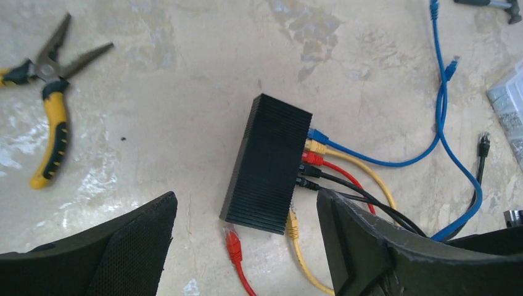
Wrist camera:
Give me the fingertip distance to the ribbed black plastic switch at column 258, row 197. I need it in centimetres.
12.7 cm.

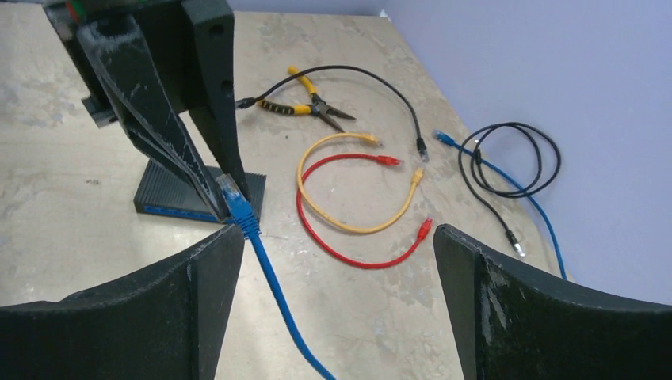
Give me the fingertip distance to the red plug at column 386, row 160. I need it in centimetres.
40.6 cm.

